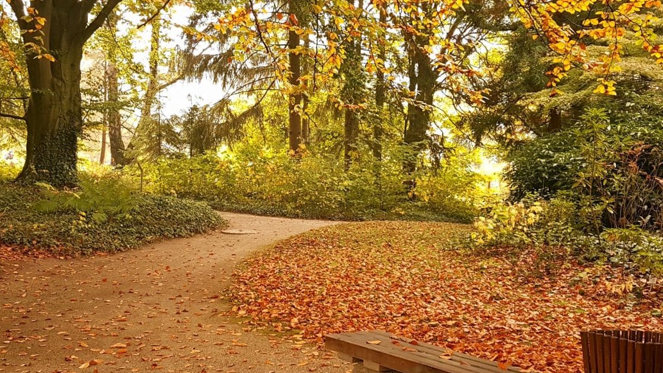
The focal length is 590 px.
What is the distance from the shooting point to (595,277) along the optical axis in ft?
28.4

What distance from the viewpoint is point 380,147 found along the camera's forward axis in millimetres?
20162

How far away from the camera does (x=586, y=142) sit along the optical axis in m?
11.5

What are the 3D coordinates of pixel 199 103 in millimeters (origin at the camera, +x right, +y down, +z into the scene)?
(-4615, -2885, 20421)

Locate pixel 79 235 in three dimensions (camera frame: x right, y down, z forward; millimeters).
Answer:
(-4702, 908, 10651)

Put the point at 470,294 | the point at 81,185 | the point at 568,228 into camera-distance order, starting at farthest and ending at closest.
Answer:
the point at 81,185
the point at 568,228
the point at 470,294

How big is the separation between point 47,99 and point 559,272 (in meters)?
11.1

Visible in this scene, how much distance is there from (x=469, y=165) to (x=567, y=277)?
1465cm

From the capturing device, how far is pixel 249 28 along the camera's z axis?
5862 millimetres

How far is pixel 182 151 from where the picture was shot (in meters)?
20.9

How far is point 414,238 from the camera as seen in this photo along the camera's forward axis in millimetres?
12775

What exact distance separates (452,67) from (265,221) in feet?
36.3

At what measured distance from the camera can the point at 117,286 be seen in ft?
27.9

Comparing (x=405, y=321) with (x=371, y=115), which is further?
(x=371, y=115)

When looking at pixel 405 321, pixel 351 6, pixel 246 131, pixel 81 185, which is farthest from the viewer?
pixel 246 131

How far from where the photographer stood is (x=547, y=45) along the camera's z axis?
560 cm

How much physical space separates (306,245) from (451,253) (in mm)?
2782

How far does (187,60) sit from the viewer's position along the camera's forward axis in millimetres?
20019

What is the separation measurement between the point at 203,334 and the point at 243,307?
3.58ft

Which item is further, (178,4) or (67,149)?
(67,149)

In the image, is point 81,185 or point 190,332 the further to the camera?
point 81,185

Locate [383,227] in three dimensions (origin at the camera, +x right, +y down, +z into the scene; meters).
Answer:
(1.24, 1.01, 14.35)

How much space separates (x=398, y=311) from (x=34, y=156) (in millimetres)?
9765
